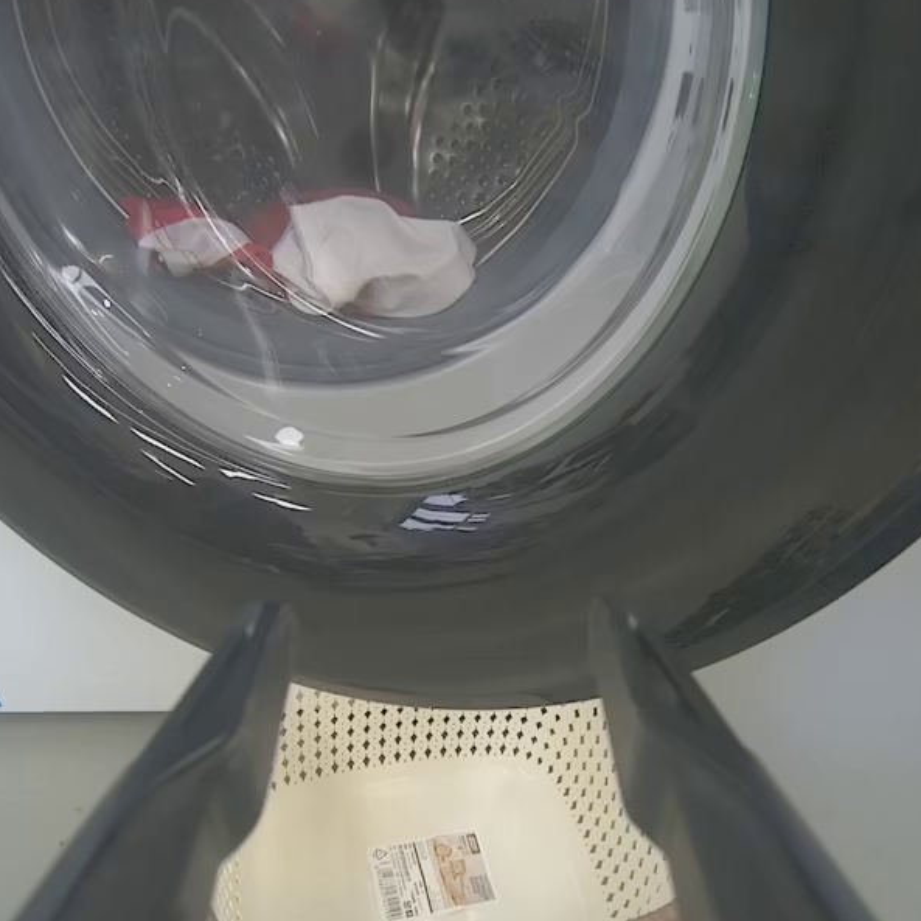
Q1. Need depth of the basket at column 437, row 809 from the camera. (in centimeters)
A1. Around 58.8 centimeters.

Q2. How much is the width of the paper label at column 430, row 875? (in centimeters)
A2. Around 5.2 centimeters.

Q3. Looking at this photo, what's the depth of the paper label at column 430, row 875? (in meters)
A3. Around 0.550 meters.

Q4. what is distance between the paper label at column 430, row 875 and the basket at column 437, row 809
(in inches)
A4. Around 2.0 inches.

